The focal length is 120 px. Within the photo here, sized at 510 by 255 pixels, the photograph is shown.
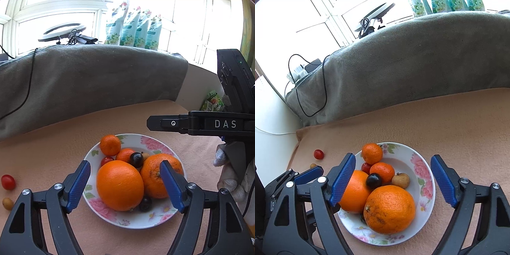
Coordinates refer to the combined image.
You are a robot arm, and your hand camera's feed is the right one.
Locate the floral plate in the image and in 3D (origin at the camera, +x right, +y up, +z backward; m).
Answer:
[427,174], at (0.062, -0.067, -0.151)

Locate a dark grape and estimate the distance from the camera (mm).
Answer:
(373, 181), 159 mm

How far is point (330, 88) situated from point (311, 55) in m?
0.61

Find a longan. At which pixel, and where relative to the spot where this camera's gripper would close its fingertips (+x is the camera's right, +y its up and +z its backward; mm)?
[401,180], offset (15, -46, -35)

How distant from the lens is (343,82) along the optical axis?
9.99 inches

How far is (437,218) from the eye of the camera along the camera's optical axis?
0.403 feet

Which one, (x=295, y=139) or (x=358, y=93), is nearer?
(x=358, y=93)

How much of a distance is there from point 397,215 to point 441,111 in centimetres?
20.9

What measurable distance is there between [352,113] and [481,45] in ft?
1.16

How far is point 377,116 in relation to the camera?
0.32 metres

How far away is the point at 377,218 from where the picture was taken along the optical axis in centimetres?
11.1

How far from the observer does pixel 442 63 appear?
7.24 inches

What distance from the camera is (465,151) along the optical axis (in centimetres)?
16.5

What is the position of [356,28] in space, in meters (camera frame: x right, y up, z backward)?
(-0.121, 0.418, -0.381)

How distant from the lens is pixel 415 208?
125 mm

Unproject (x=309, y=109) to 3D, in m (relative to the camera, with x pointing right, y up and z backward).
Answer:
(-0.272, 0.063, -0.387)

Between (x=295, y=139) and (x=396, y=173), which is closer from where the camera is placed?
(x=396, y=173)

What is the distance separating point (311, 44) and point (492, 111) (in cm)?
101.6

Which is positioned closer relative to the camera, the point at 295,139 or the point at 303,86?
the point at 303,86

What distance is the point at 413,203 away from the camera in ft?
0.41
